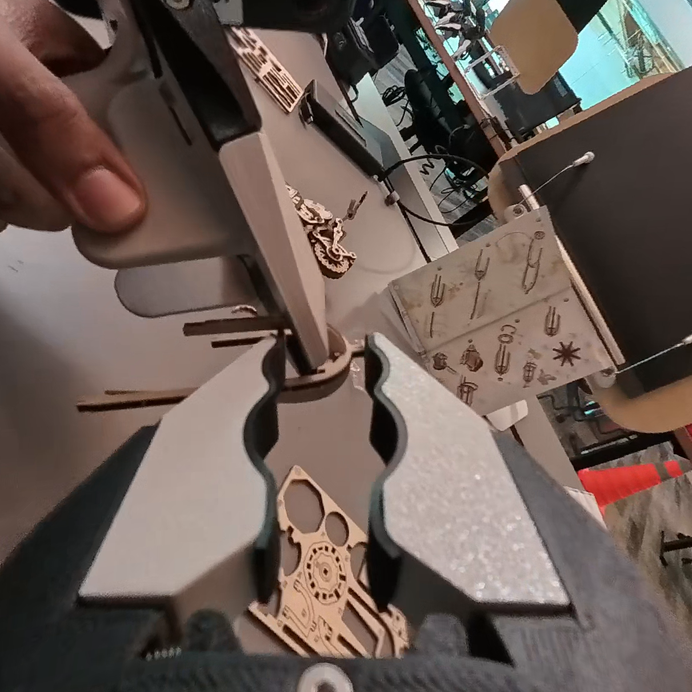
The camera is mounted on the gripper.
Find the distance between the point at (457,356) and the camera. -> The point at (457,356) is at a depth of 492 millimetres.
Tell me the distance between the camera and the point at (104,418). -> The point at (104,418) sits 214 millimetres from the camera.
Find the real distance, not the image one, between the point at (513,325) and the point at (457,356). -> In the real scene, the point at (513,325) and the point at (457,356) are separated by 64 millimetres, point to point.
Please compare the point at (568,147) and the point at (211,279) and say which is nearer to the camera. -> Of the point at (568,147) and the point at (211,279), the one in front from the camera's view is the point at (211,279).
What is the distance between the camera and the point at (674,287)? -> Seen from the camera, the point at (674,287) lies at a depth of 473 millimetres.
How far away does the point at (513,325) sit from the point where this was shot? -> Judging by eye, the point at (513,325) is 485 millimetres from the camera.
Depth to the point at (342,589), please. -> Judging by eye, the point at (342,589) is 265 millimetres from the camera.
